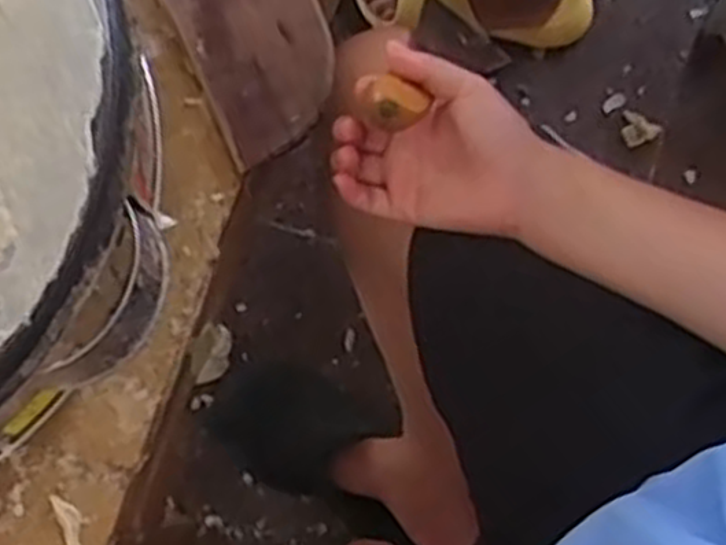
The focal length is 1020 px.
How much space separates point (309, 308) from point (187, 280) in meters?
0.45

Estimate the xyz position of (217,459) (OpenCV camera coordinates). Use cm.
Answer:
(-13.8, 17.7, 95.7)

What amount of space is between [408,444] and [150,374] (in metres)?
0.33

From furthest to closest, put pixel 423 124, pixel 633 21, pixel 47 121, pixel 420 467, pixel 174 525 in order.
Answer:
pixel 633 21 → pixel 174 525 → pixel 420 467 → pixel 423 124 → pixel 47 121

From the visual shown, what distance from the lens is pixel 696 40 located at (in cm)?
109.7

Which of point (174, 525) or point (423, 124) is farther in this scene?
point (174, 525)

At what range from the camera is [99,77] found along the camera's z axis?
1.437 feet

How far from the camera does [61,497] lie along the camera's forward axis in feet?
1.75

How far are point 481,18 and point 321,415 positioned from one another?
0.44 m

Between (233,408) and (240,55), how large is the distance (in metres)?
0.47

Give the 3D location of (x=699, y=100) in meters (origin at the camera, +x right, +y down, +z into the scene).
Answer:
(0.347, -0.177, 1.067)

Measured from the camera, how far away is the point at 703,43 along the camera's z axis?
43.12 inches

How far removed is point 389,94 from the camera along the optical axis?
0.51 meters

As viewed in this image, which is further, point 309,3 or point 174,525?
point 174,525

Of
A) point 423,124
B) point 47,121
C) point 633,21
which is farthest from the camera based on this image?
point 633,21

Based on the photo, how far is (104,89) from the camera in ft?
1.43

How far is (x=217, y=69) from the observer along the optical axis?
0.58 m

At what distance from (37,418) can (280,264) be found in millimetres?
522

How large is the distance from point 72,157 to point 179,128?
153mm

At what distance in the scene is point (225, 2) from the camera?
59.0 centimetres

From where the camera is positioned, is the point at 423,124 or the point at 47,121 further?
the point at 423,124

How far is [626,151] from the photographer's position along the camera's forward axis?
3.478 feet

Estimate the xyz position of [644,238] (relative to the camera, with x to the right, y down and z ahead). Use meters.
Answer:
(0.135, -0.016, 0.494)
